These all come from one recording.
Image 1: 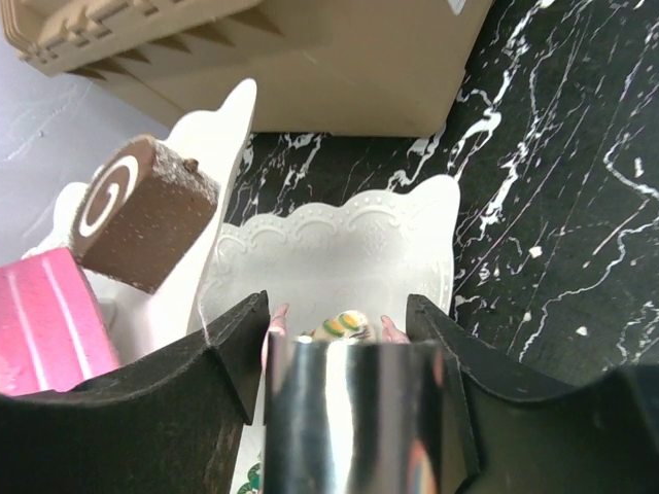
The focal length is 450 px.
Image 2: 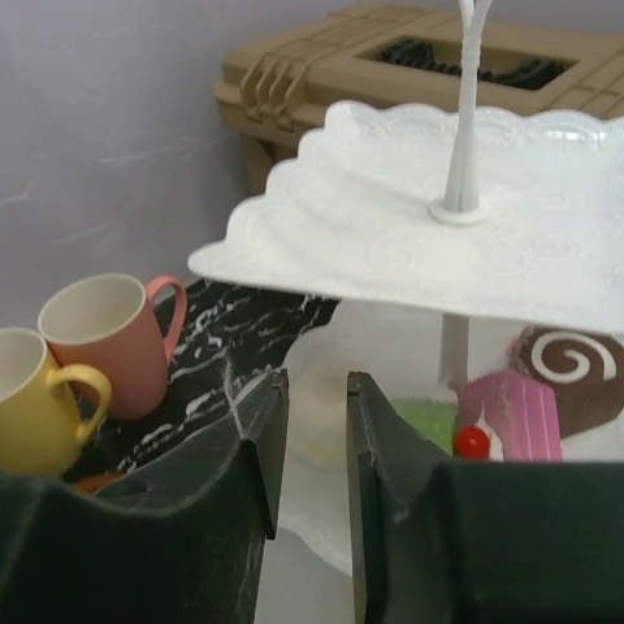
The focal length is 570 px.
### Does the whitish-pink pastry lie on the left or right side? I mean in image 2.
right

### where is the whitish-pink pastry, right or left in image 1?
left

